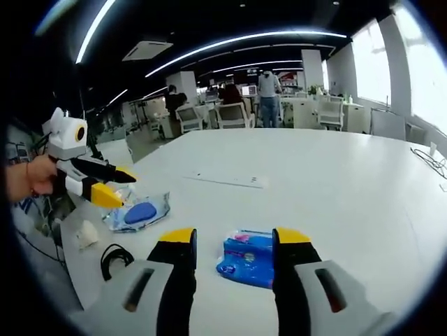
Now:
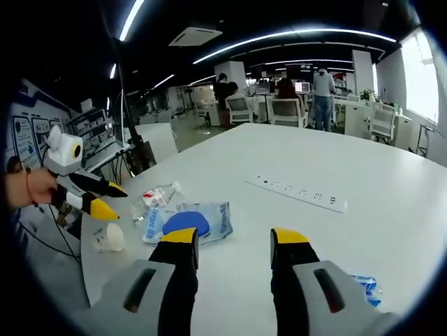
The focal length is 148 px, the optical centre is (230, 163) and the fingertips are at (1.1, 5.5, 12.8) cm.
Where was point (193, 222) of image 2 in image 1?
[146, 210]
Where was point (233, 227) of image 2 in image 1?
[171, 206]
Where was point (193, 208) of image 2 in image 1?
[145, 200]
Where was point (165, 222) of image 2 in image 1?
[126, 213]
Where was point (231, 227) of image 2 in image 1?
[169, 207]
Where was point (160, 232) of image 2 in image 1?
[122, 221]
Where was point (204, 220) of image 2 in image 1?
[153, 207]
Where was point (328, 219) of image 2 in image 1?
[258, 198]
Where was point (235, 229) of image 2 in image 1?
[173, 208]
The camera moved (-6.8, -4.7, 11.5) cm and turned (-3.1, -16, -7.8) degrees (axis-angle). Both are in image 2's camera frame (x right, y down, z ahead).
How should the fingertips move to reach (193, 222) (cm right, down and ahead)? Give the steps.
Same point in image 1: (146, 210)
Lens distortion: significant, but it mostly cancels in the depth
With the camera's turn undone = (146, 210) rotated by (3.1, 16, 7.8) degrees = (191, 189)
Parallax in y = 189 - 222 = -33 px
Pixels from centre = 189 - 163 = 26 px
Depth = (focal length × move down - pixels from centre × move ahead) / parallax = (148 × (-4.7) - 26 × 11.5) / (-33) = (-695.6 - 299) / (-33) = -994.6 / (-33) = 30.1 cm
Right of the camera ≈ -8.2 cm
Down from the camera ≈ 13.2 cm
From the fingertips = (right, down, depth) - fingertips = (-8.2, 13.2, 30.1) - (1.1, 5.5, 12.8) = (-9.3, 7.7, 17.3) cm
Would closing now pinch that exact spot? no
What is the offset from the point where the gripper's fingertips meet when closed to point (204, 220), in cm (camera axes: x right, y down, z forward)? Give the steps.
Same point in image 1: (153, 207)
Lens distortion: significant, but it mostly cancels in the depth
With the camera's turn undone = (153, 207) rotated by (3.1, 16, 7.8) degrees = (196, 188)
Parallax in y = 188 - 220 = -32 px
Pixels from centre = 188 - 163 = 25 px
Depth = (focal length × move down - pixels from centre × move ahead) / parallax = (148 × (-4.7) - 25 × 11.5) / (-32) = (-695.6 - 287.5) / (-32) = -983.1 / (-32) = 30.7 cm
Right of the camera ≈ -5.7 cm
Down from the camera ≈ 12.6 cm
From the fingertips = (right, down, depth) - fingertips = (-5.7, 12.6, 30.7) - (1.1, 5.5, 12.8) = (-6.8, 7.1, 17.9) cm
Would closing now pinch that exact spot? no
